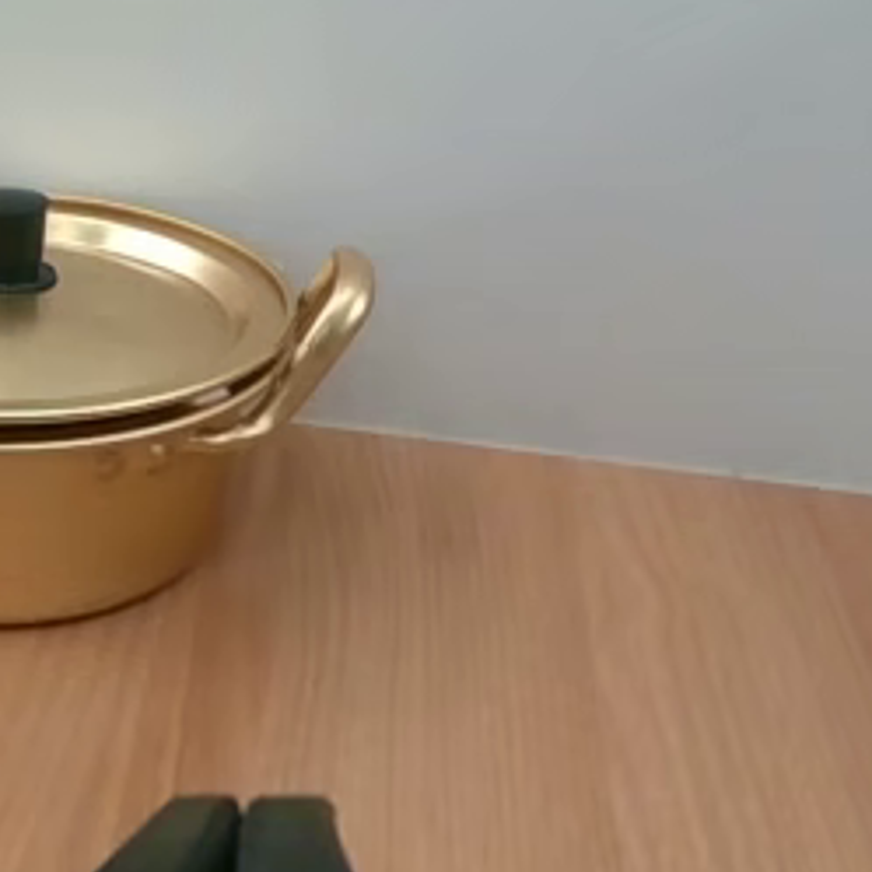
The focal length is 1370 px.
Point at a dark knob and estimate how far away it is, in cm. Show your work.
Pixel: (8, 264)
Edge pixels: (7, 190), (7, 292)
Span in the image = 292 - 190 = 102 px
Actual span: about 2.8 cm
Depth = focal length * actual span / span in the image = 1370 * 2.8 / 102 = 37.6 cm
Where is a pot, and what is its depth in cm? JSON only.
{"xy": [8, 390], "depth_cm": 33.3}
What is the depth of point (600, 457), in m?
0.507
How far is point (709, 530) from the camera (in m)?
0.467
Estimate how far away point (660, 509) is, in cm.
47.6
